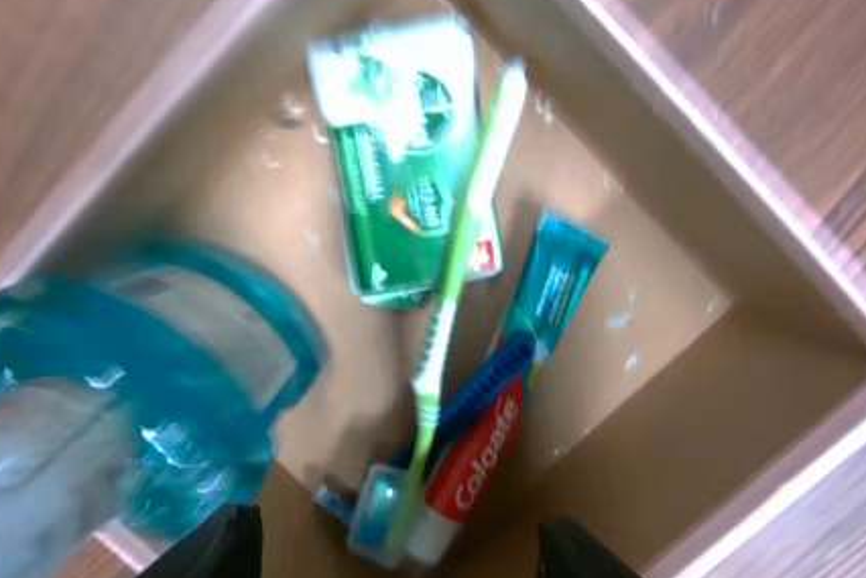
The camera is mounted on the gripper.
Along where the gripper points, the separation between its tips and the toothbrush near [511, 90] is 18.6 cm.
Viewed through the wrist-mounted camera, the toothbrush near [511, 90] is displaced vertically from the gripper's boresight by 3.6 cm up.
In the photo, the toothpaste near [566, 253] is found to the right of the gripper.
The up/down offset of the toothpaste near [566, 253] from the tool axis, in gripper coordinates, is 2.1 cm down.
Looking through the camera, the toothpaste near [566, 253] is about 25.2 cm away.
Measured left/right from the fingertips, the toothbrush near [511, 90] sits 4.4 cm to the right.
